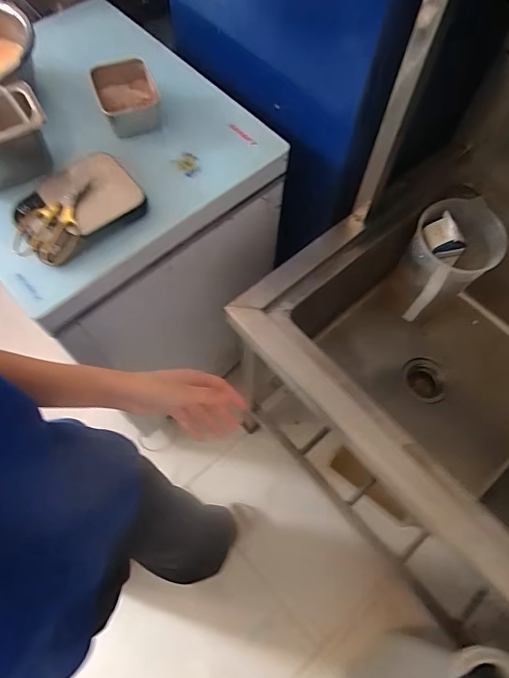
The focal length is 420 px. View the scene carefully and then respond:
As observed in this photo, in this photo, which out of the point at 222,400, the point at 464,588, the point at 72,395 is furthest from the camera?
the point at 464,588

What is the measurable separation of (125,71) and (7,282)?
0.455 meters

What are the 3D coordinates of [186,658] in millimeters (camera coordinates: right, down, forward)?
(-184, 868, 1066)

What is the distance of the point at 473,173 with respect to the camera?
1.013m

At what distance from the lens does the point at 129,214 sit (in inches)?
26.78

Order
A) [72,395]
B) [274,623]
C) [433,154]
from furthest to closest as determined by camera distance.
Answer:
1. [274,623]
2. [433,154]
3. [72,395]

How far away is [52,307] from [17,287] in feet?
0.251

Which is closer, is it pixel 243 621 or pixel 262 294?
pixel 262 294

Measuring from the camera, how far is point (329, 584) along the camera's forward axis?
1113 millimetres

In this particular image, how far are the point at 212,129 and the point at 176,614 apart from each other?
1201 mm

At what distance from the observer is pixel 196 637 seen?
1.089m

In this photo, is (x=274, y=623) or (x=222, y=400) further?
(x=274, y=623)

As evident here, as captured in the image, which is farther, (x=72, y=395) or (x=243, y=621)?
(x=243, y=621)

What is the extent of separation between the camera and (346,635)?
1057 millimetres

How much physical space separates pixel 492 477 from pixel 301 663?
723 millimetres

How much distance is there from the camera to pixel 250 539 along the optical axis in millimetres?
1185

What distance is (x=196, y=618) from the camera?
111.0 cm

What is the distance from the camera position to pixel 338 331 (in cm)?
119.4

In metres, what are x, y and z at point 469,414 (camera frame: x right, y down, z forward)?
(0.550, 0.200, 1.075)

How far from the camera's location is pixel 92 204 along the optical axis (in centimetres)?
66.7

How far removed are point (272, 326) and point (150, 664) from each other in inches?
39.58

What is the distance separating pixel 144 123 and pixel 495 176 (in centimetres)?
77.3

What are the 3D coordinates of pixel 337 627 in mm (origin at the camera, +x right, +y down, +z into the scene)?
(221, 776, 1070)
